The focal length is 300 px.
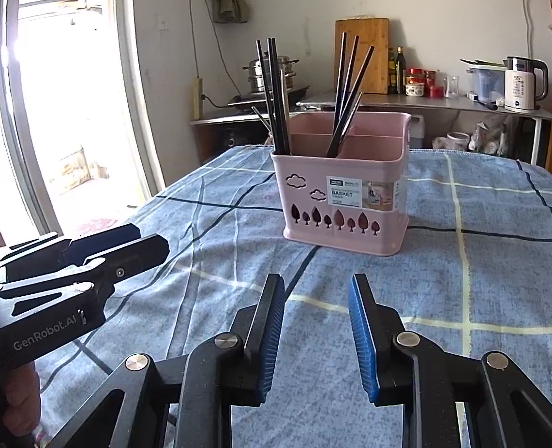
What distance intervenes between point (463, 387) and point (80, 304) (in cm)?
13.3

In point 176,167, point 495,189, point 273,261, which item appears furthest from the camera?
point 176,167

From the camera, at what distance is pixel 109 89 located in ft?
4.275

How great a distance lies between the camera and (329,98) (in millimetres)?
1330

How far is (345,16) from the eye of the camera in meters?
1.337

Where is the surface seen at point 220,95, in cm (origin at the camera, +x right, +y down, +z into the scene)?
(-35.4, -77.6, 168.2)

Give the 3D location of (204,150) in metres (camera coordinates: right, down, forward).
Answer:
(-0.424, -0.424, 1.669)

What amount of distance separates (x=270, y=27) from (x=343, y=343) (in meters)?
1.862

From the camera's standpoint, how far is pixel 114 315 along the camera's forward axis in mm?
282

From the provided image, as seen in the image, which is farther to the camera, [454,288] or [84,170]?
[84,170]

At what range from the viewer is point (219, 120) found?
1455mm

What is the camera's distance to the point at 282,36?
5.096 feet

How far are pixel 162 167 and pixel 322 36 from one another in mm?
1157

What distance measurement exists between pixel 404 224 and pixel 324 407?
0.239 m

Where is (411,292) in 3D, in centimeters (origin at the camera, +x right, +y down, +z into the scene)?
(12.4, 6.6, 25.2)

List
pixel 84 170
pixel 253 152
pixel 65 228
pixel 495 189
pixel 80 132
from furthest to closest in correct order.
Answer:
pixel 84 170 → pixel 80 132 → pixel 65 228 → pixel 253 152 → pixel 495 189

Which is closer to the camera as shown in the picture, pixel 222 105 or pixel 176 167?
pixel 176 167

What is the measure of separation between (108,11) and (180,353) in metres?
1.616

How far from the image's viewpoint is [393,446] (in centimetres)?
13.7

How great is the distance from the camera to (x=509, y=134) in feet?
3.689

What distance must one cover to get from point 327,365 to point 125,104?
151.3cm

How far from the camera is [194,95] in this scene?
1.488 meters

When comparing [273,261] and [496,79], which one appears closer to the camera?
[273,261]
